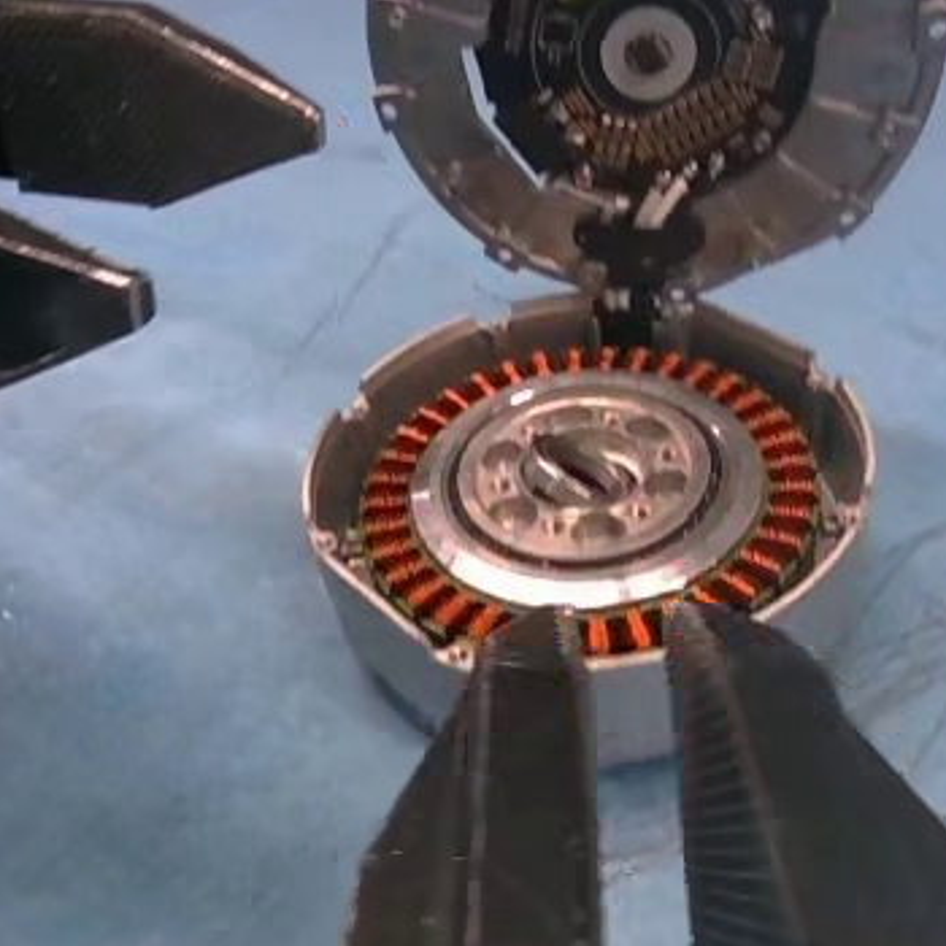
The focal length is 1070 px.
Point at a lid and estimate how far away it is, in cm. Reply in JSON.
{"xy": [677, 63], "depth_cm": 18.0}
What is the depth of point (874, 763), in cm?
7.5
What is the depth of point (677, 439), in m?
0.192
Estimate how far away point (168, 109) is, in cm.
15.8
